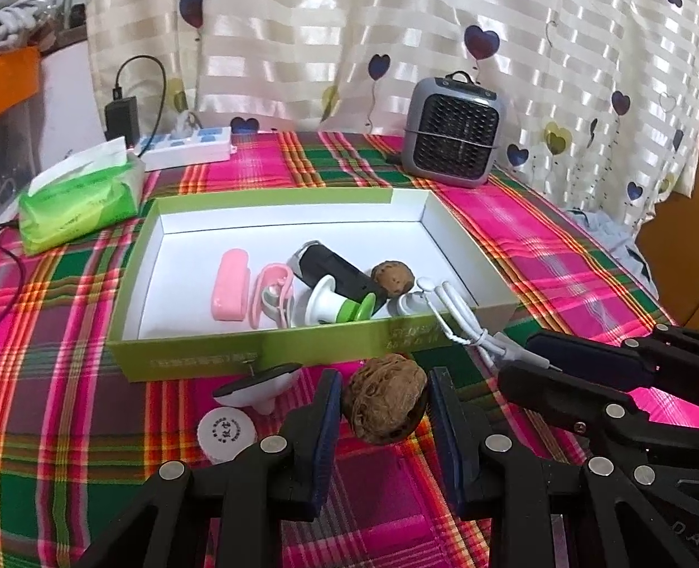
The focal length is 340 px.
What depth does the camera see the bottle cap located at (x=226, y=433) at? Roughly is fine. Maybe 13 cm.
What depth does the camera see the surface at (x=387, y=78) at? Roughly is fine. Maybe 47 cm.
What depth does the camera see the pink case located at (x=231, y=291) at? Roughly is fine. Maybe 20 cm.
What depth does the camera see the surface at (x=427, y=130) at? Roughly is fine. Maybe 37 cm.
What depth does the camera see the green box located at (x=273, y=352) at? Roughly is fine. Maybe 17 cm.
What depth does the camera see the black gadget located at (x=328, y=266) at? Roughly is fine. Maybe 22 cm.
